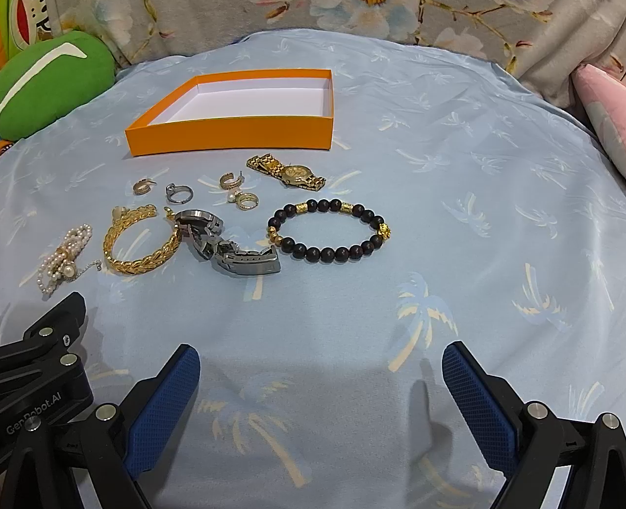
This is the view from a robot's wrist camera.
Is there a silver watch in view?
Yes.
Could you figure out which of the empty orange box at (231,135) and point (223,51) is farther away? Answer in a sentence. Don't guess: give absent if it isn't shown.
When the empty orange box at (231,135) and point (223,51) are compared by camera distance, the farther is point (223,51).
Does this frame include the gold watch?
Yes.
